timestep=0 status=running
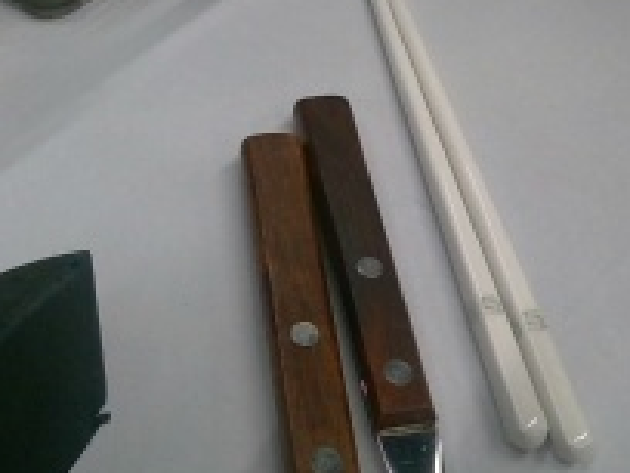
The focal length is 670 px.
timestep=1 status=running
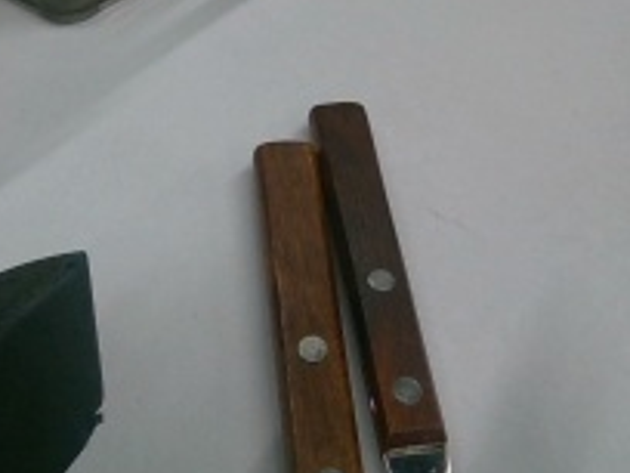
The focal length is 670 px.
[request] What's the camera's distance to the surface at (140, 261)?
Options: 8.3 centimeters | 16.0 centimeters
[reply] 16.0 centimeters
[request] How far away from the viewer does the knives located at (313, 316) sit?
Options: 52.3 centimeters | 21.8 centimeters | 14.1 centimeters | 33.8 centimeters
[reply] 14.1 centimeters
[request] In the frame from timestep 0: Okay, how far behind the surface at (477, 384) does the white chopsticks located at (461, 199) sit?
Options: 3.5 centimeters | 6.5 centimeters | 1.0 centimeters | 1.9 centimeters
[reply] 3.5 centimeters
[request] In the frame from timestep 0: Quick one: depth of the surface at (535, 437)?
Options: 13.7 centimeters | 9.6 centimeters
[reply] 13.7 centimeters
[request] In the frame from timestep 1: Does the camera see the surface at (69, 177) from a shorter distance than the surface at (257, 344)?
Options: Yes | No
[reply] No
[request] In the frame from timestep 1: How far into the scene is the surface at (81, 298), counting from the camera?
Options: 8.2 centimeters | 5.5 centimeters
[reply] 8.2 centimeters
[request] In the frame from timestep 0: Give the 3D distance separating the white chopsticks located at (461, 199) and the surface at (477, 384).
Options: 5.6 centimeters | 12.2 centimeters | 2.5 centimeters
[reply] 5.6 centimeters
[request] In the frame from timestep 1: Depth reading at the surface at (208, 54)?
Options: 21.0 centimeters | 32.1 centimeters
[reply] 21.0 centimeters
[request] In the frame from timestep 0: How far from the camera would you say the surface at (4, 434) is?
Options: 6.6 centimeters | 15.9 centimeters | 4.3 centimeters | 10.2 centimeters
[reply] 6.6 centimeters
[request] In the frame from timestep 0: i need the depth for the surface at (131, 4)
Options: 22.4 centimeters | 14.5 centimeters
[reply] 22.4 centimeters
